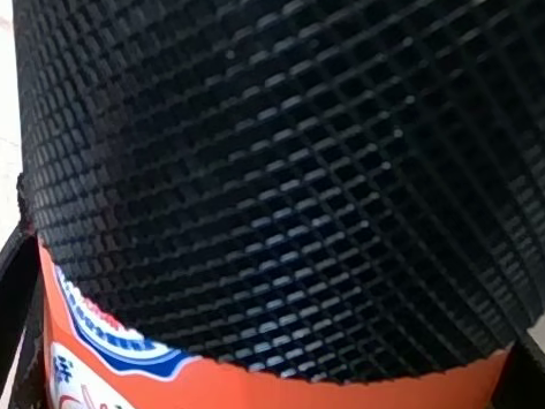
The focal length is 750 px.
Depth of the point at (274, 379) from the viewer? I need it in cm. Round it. About 7 cm.
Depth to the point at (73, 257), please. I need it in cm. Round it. 7 cm.
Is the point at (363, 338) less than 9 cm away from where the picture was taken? yes
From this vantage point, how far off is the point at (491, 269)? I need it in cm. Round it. It's about 7 cm away.
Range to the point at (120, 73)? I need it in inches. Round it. The point at (120, 73) sits about 2 in away.
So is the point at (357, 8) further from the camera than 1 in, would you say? yes
